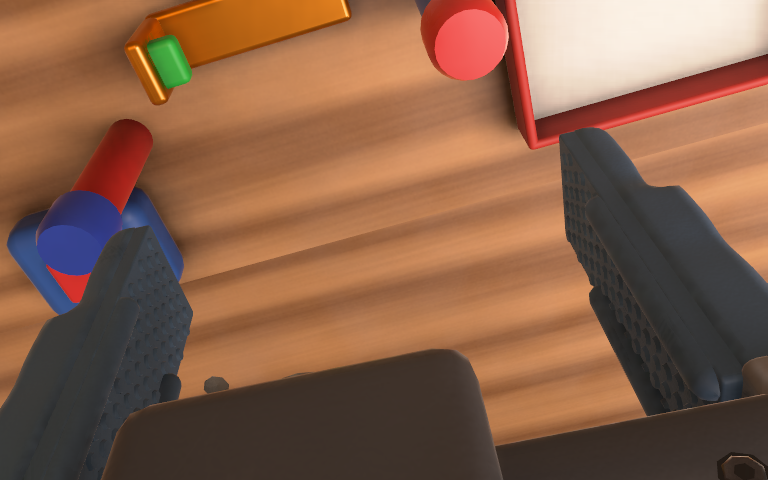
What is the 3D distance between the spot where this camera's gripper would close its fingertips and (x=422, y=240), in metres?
0.226

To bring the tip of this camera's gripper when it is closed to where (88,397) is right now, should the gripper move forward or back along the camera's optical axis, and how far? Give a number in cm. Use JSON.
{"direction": "back", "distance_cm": 4.9}

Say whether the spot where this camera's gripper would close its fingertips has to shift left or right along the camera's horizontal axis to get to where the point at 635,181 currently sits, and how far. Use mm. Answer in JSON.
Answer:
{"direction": "right", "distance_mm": 52}

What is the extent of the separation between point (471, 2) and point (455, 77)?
0.025 m

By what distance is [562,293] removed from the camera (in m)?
0.414

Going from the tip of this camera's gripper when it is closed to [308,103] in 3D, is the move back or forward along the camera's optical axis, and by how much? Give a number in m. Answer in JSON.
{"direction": "forward", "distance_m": 0.172}

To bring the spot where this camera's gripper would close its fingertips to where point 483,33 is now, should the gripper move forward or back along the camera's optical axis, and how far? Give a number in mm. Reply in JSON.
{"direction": "forward", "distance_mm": 60}

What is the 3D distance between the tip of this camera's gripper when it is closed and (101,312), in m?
0.060

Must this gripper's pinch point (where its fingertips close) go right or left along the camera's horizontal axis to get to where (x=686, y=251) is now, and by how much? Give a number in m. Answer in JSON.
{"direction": "right", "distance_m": 0.053}

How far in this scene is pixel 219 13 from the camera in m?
0.294

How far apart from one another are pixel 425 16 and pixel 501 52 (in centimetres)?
3.0

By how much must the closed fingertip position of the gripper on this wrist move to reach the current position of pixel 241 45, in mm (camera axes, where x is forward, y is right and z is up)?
(145, -60, 86)

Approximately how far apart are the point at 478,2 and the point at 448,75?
2.5 cm

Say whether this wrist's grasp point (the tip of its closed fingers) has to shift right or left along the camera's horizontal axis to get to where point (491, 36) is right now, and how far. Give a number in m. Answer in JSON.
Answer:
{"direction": "right", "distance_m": 0.040}

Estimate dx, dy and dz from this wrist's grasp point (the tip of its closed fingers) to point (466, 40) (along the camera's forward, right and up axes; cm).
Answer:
(6.1, 3.2, 6.3)

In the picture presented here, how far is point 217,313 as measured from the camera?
402 mm

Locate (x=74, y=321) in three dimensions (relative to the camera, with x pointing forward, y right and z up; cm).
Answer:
(12.5, -5.9, -1.5)

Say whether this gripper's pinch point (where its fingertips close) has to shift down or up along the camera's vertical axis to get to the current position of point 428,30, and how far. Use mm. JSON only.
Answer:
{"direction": "up", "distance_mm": 67}

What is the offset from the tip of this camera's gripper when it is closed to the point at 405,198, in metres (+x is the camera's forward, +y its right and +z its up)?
(0.207, 0.017, 0.020)

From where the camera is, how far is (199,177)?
349 mm
